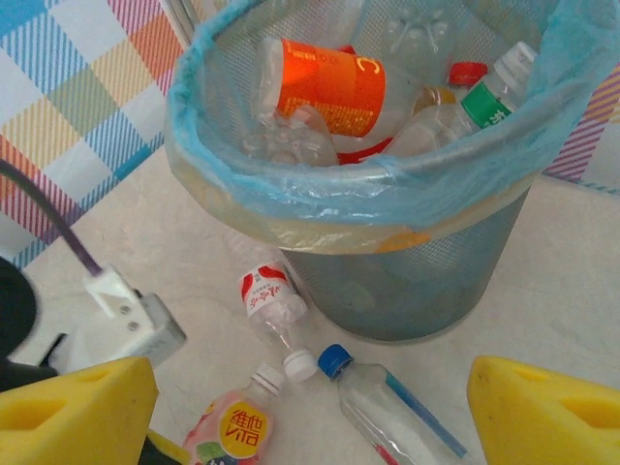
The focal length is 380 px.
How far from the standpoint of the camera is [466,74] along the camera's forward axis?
31.9 cm

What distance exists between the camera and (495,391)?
0.265 feet

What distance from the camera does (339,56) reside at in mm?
260

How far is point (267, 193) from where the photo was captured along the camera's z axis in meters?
0.18

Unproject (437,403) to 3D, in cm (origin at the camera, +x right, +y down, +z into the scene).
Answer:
(12.5, 16.1, 35.9)

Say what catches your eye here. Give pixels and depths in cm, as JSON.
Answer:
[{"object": "red-labelled bottle", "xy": [272, 295], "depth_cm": 39.8}]

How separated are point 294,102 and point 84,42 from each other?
55.5 cm

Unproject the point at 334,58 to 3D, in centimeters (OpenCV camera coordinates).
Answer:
(2.0, -11.9, 25.6)

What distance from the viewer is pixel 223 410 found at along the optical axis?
0.34 meters

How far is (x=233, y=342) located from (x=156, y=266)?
0.18 metres

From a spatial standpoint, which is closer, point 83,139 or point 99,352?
point 99,352

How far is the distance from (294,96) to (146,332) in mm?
175

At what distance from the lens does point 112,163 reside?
2.391 ft

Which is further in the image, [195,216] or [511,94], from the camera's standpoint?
[195,216]

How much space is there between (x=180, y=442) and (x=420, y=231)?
34.9 centimetres

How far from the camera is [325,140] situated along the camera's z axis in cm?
22.6

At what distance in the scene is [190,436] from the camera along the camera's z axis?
33.7 centimetres

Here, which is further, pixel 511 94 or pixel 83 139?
pixel 83 139
